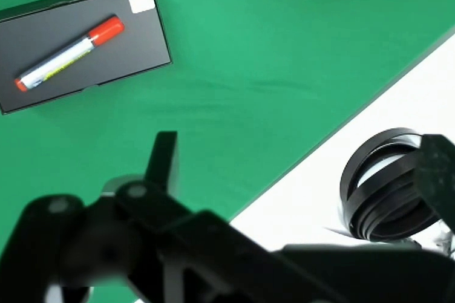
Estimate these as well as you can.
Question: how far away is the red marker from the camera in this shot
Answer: 19.1 inches

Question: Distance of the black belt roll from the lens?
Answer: 27.5 inches

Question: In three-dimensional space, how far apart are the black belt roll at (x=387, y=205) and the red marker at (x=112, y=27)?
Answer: 19.9 inches

